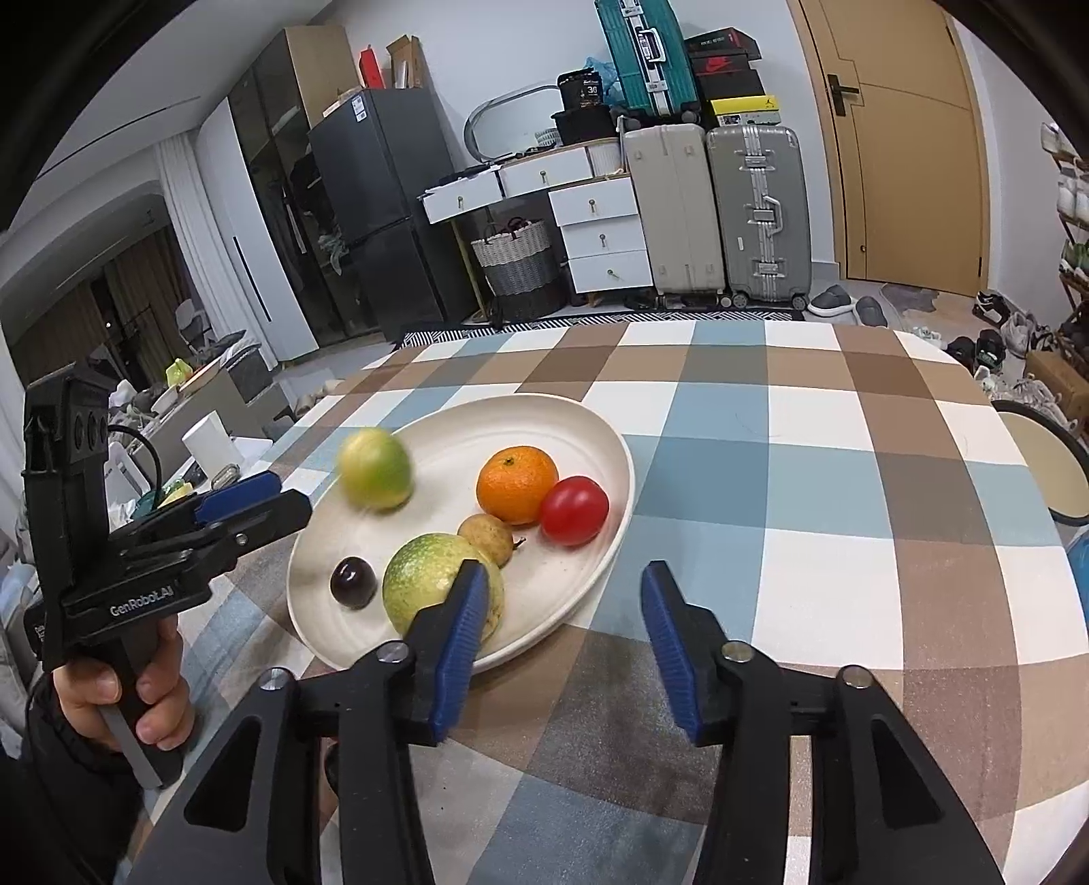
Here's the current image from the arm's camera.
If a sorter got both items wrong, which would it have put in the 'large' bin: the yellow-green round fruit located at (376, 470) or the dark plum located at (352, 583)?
the dark plum

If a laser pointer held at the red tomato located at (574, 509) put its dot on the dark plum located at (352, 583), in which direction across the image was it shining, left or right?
left

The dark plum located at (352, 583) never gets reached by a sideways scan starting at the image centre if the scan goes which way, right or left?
right

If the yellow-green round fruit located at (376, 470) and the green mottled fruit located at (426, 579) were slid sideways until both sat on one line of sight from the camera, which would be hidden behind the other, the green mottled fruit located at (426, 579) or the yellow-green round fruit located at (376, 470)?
the yellow-green round fruit

